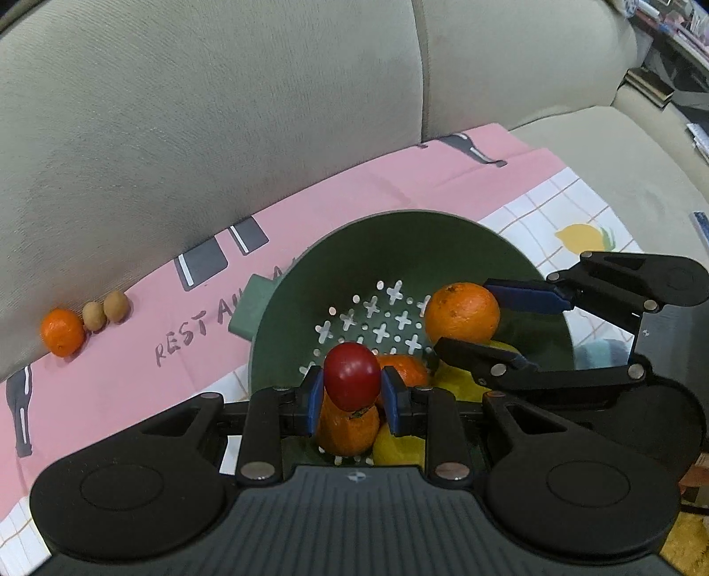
What's the z-distance of the beige sofa at column 221, row 111 from the camera? No need to be exact. Answer in a sentence.

Measured from the camera, the beige sofa at column 221, row 111 is 9 in away.

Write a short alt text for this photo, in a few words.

Gripper holding a tomato above a green colander of fruit

What's the straight distance from the beige sofa at column 221, row 111 over to the spot at column 539, row 64? No need to be exact. Reply in plain English.

Straight-line distance, the beige sofa at column 221, row 111 to the spot at column 539, row 64: 18 in.

Tell me the distance from the viewpoint to the red tomato at column 352, row 374. No need to be exact. Answer in a sentence.

The red tomato at column 352, row 374 has a depth from the camera of 6 in.

What is the depth value of the green colander at column 411, row 239? No need to be exact. Answer in a sentence.

In camera coordinates, the green colander at column 411, row 239 has a depth of 8 in.

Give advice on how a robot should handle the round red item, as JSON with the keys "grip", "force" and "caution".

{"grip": "hold it from both sides around its middle", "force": "gentle", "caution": "squeezing too hard could split the skin, and it may roll if put down on a flat surface"}

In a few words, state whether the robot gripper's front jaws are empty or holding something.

Holding something

